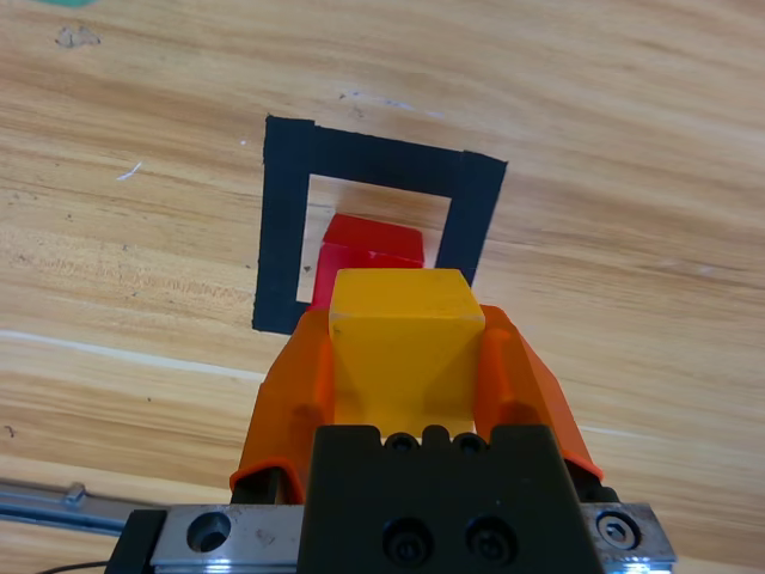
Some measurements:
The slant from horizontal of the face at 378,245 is 89 deg.
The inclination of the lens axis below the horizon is 65 deg.
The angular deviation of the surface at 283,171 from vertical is 90 deg.
